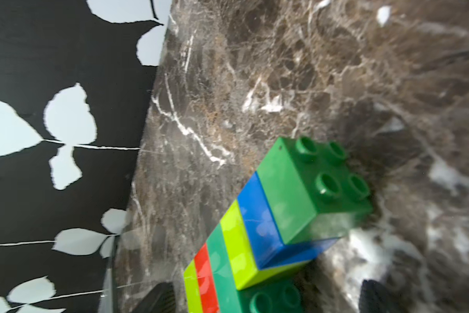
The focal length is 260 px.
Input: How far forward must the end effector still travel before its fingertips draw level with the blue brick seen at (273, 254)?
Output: 0.3 in
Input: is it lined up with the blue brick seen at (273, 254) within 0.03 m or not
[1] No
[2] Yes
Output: 2
